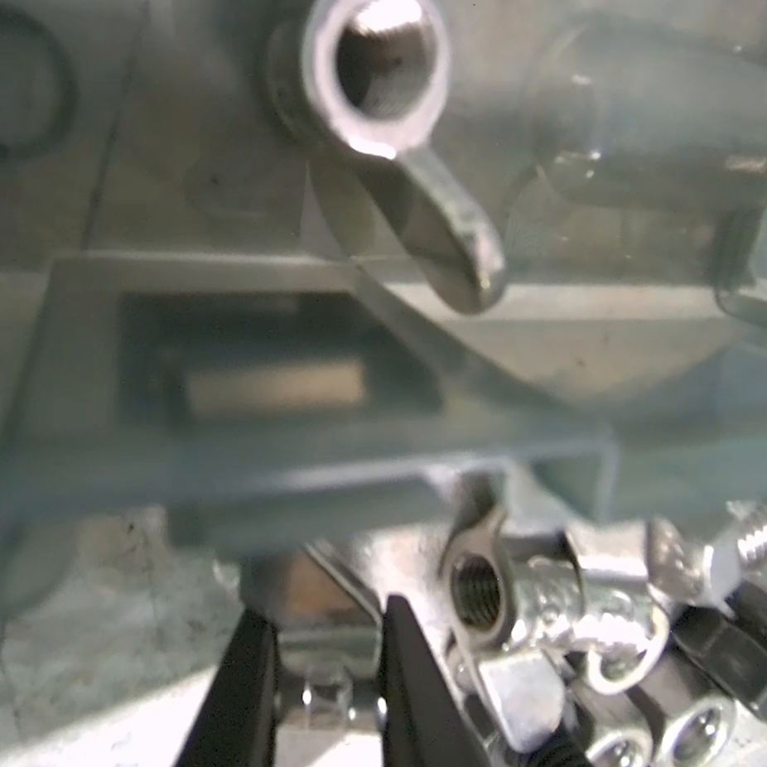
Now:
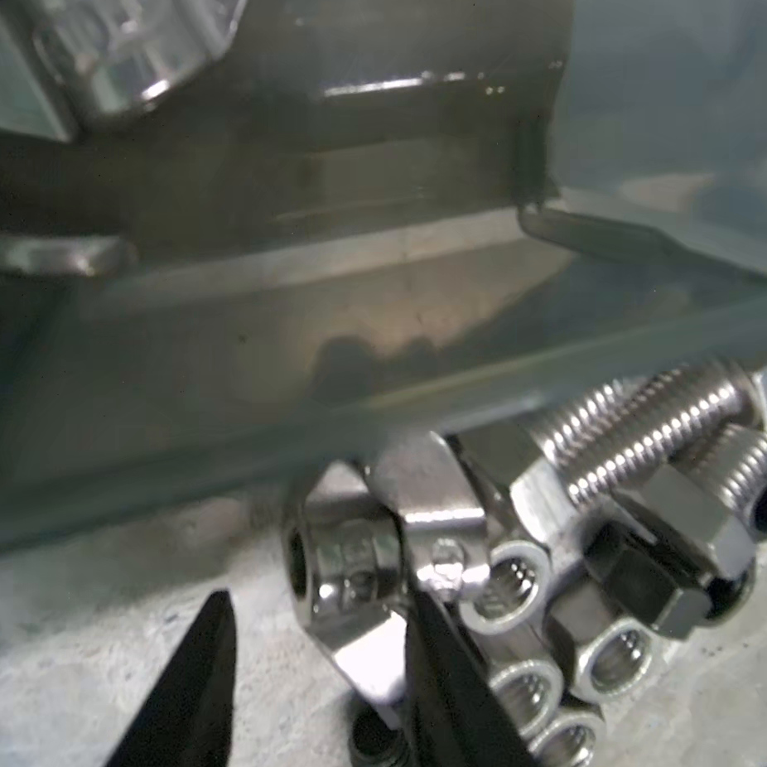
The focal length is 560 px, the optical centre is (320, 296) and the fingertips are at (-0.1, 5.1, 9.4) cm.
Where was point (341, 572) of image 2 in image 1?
[533, 609]
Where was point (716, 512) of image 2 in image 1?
out of view
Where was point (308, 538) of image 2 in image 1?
[503, 570]
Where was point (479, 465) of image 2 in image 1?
[665, 524]
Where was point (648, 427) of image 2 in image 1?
out of view
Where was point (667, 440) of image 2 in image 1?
out of view
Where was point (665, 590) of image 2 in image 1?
out of view
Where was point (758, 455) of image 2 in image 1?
out of view
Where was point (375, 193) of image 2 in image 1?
[603, 251]
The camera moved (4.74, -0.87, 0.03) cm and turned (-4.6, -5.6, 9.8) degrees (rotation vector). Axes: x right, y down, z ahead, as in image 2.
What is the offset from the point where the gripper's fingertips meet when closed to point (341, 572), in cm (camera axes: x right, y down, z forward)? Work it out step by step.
Match in image 1: (533, 609)
Lens distortion: small
With the camera's turn undone = (533, 609) rotated by (4.6, 5.6, -9.8) degrees = (636, 521)
Parallax in x = 636 - 341 = 295 px
Pixels from centre = 636 - 320 = 316 px
Depth = (focal length · move right - pixels from centre · move ahead) / parallax = (560 · 4.74 - 316 · 0.03) / 295 = (2654.4 - 9.48) / 295 = 2644.92 / 295 = 9.0 cm
Right of the camera ≈ 0.3 cm
Down from the camera ≈ 4.1 cm
From the fingertips = (right, down, depth) - fingertips = (0.3, 4.1, 9.0) - (-0.1, 5.1, 9.4) = (0.4, -1.0, -0.4) cm
Would closing now pinch that exact spot? maybe
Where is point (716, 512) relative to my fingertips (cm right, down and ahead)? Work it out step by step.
Match in image 1: out of view, so can't triangulate
Depth by eye ≈ 10.8 cm
Right of the camera ≈ 7.7 cm
Down from the camera ≈ 3.9 cm
From the fingertips = (right, down, depth) - fingertips = (7.7, 3.9, 10.8) - (-0.1, 5.1, 9.4) = (7.8, -1.2, 1.4) cm
Would closing now pinch that exact spot? no
